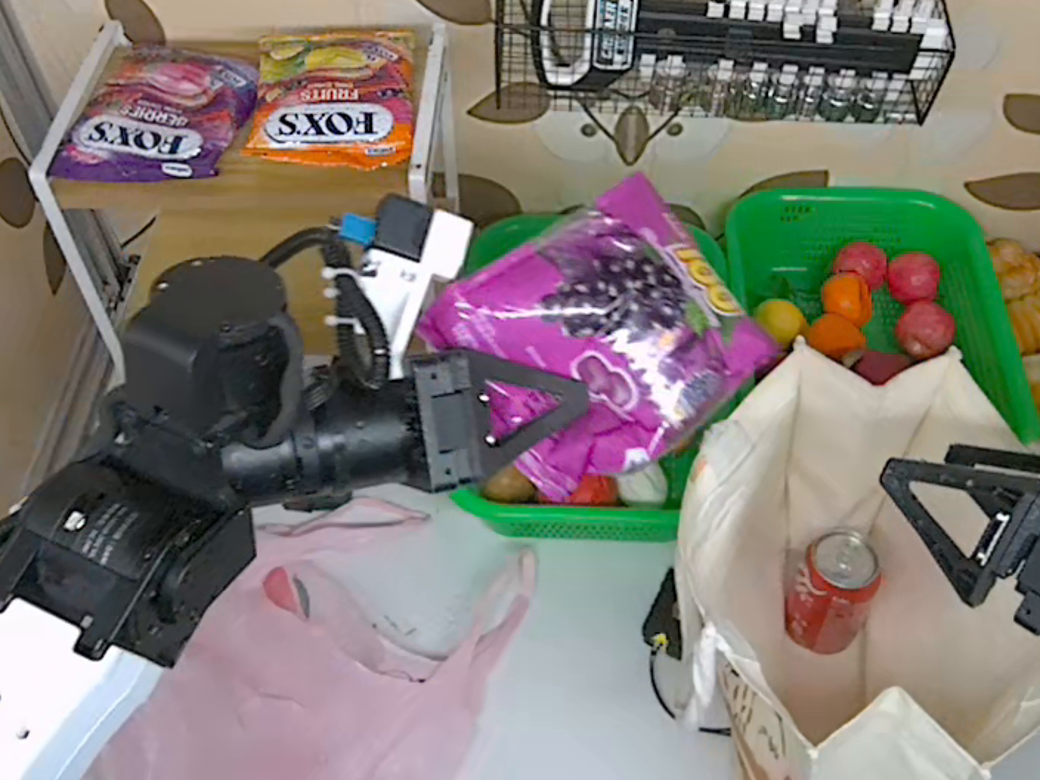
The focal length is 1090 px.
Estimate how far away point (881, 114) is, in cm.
90.5
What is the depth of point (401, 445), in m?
0.53
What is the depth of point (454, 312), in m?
0.56
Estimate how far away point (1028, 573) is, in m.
0.55
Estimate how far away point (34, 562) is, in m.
0.44
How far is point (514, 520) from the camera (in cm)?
97.3
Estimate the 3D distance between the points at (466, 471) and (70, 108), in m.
0.53
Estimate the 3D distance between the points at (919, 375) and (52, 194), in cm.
65.0
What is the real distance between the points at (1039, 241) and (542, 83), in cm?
63.8
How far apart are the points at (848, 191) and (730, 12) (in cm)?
38.7
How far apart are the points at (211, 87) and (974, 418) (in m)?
0.63
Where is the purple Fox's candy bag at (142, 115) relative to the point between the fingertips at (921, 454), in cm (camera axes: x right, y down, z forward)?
-51.9, -24.5, 25.8
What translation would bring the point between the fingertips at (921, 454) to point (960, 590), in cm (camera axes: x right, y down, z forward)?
-0.7, 5.8, -7.7
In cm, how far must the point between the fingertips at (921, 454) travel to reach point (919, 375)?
19.5
